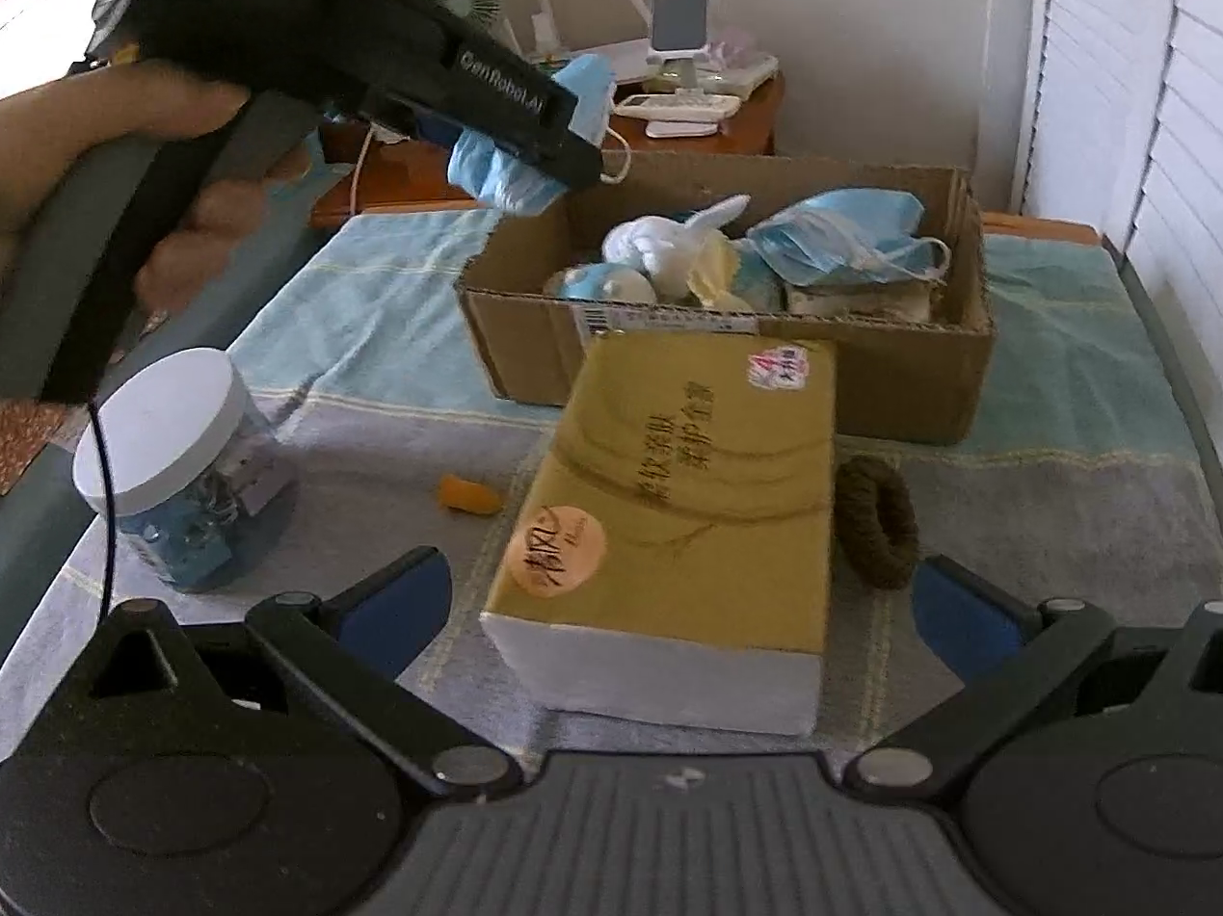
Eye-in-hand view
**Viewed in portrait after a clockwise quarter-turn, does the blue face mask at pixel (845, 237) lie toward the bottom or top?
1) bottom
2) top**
1

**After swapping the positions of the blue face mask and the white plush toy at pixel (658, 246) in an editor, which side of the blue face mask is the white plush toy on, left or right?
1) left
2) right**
2

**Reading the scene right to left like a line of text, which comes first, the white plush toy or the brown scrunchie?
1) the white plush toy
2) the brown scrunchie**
2

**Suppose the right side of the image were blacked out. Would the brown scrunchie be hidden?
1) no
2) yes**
2

